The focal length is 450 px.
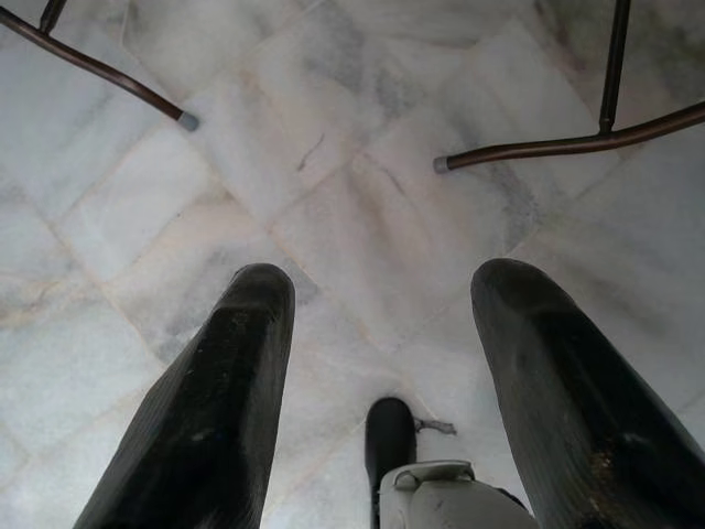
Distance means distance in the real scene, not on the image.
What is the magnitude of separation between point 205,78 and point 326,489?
0.68 m

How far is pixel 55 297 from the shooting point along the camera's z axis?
2.285ft

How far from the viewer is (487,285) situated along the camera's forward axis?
97 mm

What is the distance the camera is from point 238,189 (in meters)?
0.72

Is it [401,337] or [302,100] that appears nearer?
[401,337]

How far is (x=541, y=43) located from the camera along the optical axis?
799 millimetres

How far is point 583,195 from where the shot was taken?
70.1 centimetres

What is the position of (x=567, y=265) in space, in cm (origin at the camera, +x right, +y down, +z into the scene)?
(32.7, 0.3, 67.4)

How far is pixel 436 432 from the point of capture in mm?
628

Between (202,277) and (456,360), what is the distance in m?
0.40

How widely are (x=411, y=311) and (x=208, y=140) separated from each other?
43.1 centimetres

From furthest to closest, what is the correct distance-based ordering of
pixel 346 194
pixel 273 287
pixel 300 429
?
pixel 346 194 > pixel 300 429 > pixel 273 287

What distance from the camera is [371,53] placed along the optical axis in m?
0.77

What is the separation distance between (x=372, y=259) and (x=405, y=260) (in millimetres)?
50

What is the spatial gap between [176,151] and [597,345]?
0.77 meters

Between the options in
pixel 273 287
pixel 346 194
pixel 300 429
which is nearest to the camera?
pixel 273 287

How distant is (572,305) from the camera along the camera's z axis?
0.256 ft

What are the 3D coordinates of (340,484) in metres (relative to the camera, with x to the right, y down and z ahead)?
(-0.015, 0.307, 0.619)

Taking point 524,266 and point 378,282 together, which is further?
point 378,282

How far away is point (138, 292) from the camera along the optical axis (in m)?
0.69

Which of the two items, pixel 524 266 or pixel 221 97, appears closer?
pixel 524 266

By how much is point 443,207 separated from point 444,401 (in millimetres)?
291

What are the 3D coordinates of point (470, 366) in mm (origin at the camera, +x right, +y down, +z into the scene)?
(172, 149, 644)
